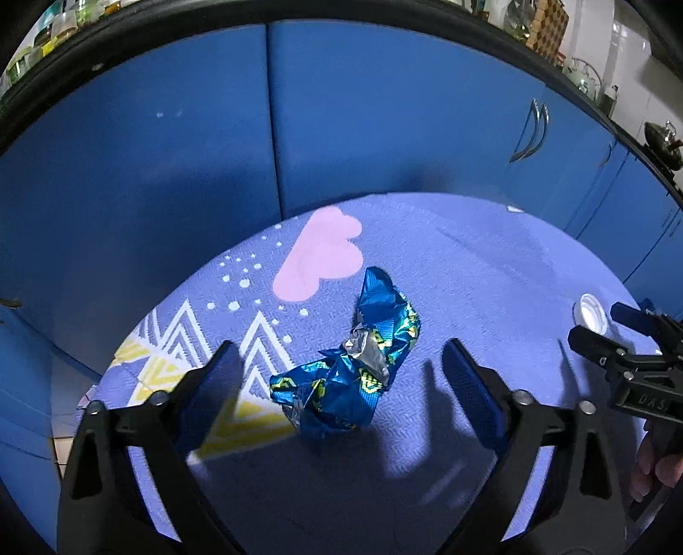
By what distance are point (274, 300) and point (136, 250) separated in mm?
146

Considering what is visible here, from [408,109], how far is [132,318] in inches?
13.75

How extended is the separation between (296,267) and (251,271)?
0.028 m

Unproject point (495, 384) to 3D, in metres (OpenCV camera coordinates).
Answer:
(0.055, 0.039, 0.076)

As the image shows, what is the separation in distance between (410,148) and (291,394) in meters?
0.233

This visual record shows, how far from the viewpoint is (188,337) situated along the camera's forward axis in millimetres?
125

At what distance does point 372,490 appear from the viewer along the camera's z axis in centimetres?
8.8

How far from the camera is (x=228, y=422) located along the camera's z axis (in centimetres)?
10.2

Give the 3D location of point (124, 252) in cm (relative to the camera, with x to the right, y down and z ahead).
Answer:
(-18.5, -1.9, 17.0)

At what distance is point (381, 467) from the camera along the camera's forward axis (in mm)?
95

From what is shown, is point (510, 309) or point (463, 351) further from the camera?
point (510, 309)

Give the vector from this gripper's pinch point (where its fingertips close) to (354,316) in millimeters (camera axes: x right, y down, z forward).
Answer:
(8, -12, 13)

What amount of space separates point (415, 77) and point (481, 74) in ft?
0.292

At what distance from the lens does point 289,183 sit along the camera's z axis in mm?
212

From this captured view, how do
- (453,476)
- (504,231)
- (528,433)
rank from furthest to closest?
(504,231) > (453,476) > (528,433)

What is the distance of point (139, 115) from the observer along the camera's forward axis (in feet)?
0.350

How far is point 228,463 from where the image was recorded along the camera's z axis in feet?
0.293

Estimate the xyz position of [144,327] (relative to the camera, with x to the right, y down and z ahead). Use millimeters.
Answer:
(-117, 32, 123)

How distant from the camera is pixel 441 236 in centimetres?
18.8

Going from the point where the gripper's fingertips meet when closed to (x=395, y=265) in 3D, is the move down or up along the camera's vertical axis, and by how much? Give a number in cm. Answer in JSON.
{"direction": "up", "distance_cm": 4.1}

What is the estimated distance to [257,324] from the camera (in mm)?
135

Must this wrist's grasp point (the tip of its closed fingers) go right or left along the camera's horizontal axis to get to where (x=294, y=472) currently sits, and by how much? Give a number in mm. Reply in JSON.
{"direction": "left", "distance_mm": 20}

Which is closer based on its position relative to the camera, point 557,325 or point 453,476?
point 453,476

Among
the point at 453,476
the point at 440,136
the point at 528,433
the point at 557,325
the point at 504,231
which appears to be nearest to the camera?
the point at 528,433

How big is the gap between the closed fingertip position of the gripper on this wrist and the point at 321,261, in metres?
0.056

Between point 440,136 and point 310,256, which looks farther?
point 440,136

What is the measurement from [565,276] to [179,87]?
0.336 m
